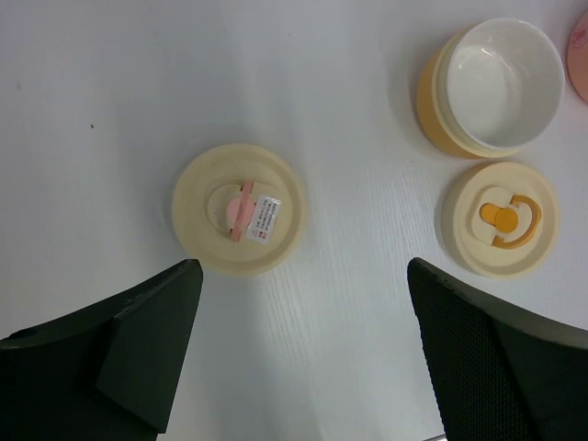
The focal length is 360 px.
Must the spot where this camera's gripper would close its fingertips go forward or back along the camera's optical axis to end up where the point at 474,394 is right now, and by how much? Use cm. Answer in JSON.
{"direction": "back", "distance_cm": 5.9}

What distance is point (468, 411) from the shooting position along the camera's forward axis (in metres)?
0.094

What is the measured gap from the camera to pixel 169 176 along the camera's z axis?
1.015ft

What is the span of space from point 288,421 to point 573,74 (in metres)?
0.439

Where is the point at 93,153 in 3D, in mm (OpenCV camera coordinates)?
(-173, -57, 299)

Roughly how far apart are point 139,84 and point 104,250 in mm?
144

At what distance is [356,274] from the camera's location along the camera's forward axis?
13.38 inches

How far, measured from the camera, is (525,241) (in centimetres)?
31.8

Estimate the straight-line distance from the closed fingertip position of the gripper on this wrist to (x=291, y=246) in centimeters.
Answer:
16.4

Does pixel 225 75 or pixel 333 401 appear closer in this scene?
pixel 225 75

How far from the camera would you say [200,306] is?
320mm

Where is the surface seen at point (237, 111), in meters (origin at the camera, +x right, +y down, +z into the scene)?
(-0.054, -0.096, 0.315)

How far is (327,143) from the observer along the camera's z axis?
1.077 ft

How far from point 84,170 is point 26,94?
0.246ft

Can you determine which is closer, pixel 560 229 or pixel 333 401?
pixel 333 401

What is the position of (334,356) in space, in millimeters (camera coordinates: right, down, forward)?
(35, 130, 342)

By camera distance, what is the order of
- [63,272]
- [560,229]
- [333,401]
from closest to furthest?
[63,272] < [333,401] < [560,229]

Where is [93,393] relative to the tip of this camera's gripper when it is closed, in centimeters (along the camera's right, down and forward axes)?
(-4.4, 1.7, -7.4)

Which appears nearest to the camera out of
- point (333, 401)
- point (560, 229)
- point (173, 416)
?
point (173, 416)

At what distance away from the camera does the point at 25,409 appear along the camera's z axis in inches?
2.38

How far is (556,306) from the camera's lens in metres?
0.374

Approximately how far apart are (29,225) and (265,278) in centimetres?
20.2

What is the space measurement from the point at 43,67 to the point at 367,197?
0.295 metres

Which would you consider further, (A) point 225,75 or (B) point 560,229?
(B) point 560,229

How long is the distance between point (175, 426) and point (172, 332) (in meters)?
0.263

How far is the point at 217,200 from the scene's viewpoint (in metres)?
0.303

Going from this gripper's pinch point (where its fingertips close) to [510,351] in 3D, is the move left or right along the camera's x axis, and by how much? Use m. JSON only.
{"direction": "right", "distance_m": 0.043}
